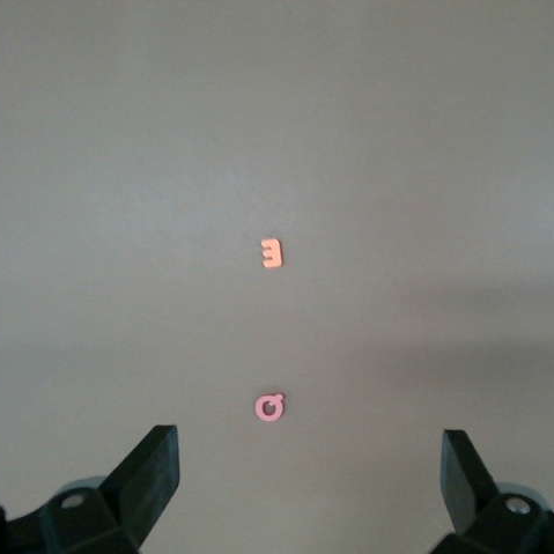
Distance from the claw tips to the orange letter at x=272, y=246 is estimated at 382 mm.
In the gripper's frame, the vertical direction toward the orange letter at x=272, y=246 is up.
